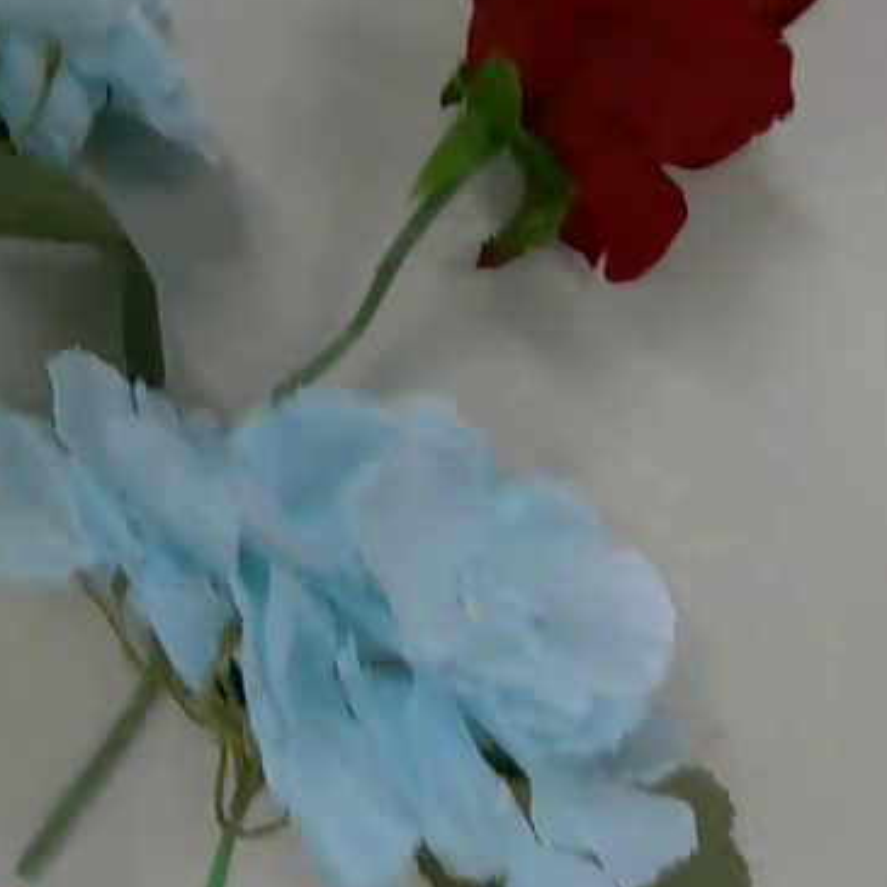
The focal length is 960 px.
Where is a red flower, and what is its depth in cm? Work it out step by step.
Pixel: (645, 27)
Opposite edges: (472, 19), (790, 64)
Apparent span = √((790 − 472)² + (64 − 19)²) = 321 px
Physical span ≈ 6.7 cm
Depth = focal length × physical span ÷ apparent span = 960 × 6.7 ÷ 321 = 20.0 cm
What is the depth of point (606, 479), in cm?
25.4
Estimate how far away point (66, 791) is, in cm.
29.2
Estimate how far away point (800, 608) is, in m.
0.24
